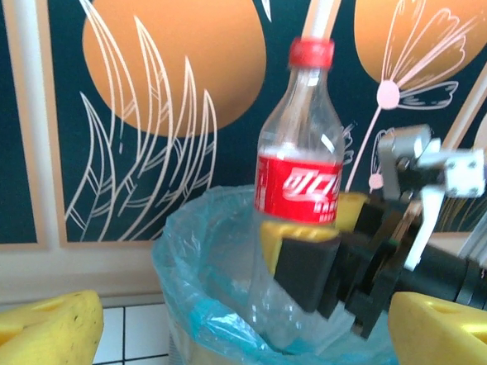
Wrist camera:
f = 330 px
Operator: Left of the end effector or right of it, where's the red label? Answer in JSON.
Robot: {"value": "right"}
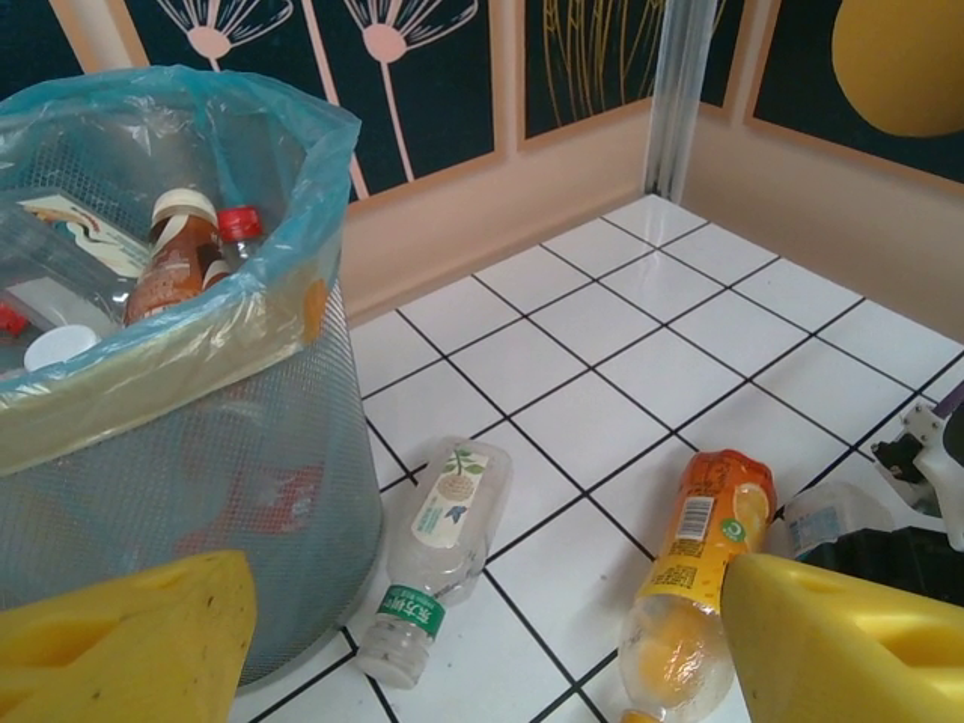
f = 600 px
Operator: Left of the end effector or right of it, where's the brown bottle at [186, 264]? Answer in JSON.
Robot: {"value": "left"}
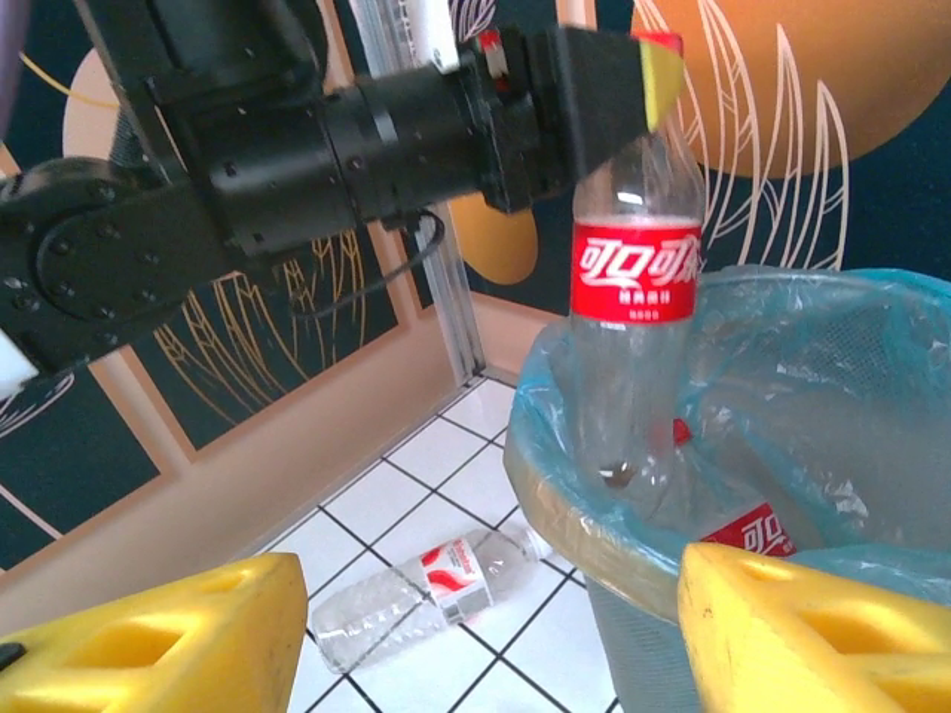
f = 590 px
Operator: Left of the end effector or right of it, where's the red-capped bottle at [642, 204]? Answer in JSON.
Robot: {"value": "right"}
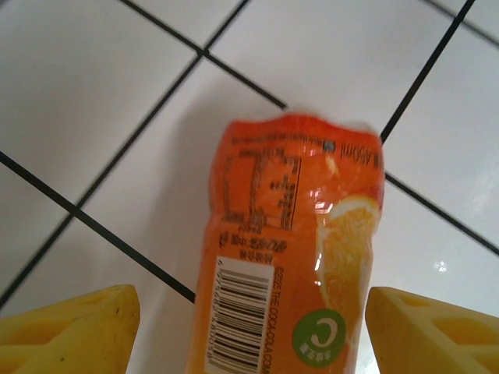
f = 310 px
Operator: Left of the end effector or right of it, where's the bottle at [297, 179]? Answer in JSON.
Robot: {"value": "right"}
